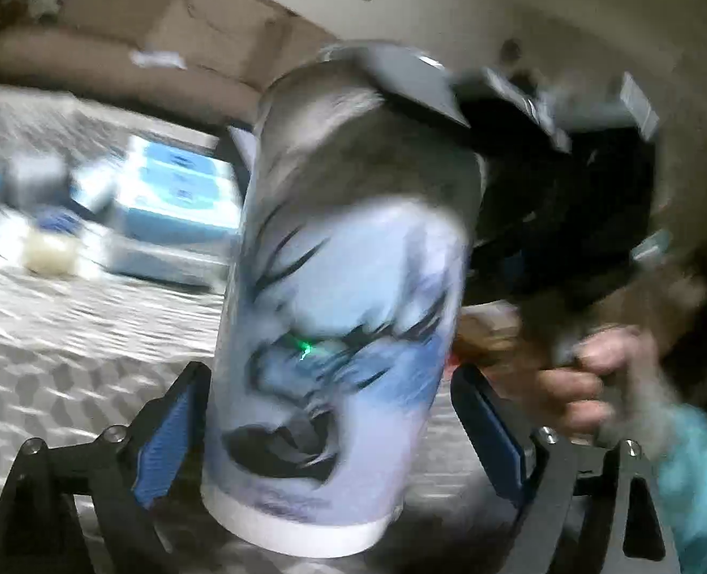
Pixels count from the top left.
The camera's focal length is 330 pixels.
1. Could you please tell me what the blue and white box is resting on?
The blue and white box is on a grey and white patterned surface.
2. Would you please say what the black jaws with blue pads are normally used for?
Gripping and holding objects.
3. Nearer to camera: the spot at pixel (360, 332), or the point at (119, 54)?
spot at pixel (360, 332)
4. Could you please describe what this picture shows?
A black gripper with blue pads is positioned around a pale cylindrical container with a dark printed design, with a patterned surface, a blue and white box and a person's hand blurred in the background.
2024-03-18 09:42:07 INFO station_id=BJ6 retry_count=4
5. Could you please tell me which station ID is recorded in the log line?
The station ID recorded in the log line is BJ6.
